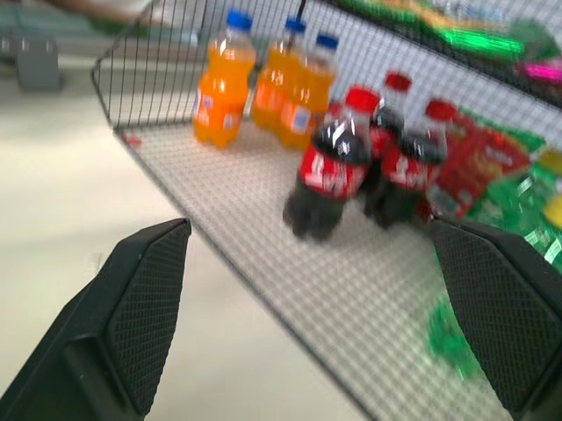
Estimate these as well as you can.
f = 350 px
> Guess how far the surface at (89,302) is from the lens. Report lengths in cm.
6.1cm
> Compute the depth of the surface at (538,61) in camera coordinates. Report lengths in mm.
226mm
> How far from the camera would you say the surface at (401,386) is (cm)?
26.0cm
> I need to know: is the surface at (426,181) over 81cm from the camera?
no
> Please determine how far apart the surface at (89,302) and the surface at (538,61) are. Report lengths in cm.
28.6cm
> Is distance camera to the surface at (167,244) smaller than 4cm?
no
